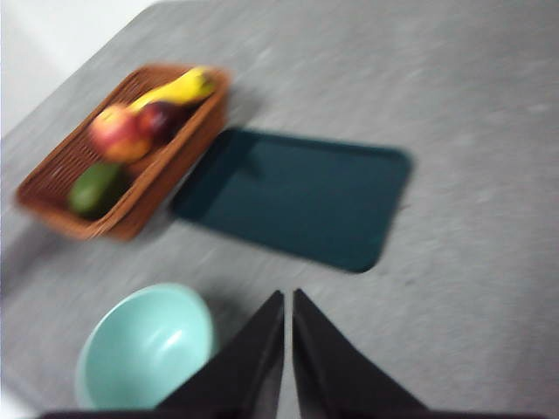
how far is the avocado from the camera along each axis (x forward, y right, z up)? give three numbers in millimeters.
[469, -221, 25]

